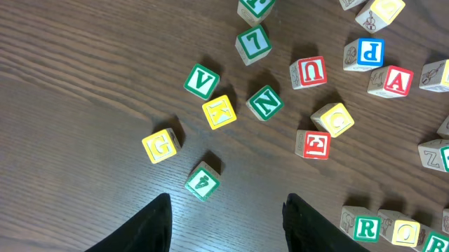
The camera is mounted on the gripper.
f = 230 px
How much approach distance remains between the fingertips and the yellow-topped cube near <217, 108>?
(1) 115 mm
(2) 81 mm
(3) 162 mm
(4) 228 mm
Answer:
3
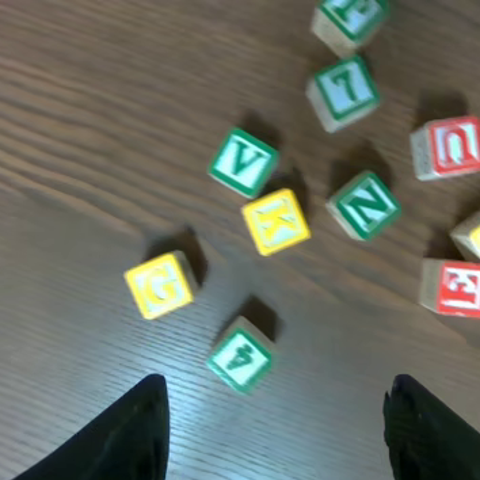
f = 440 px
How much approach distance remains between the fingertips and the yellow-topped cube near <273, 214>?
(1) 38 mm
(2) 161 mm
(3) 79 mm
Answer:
2
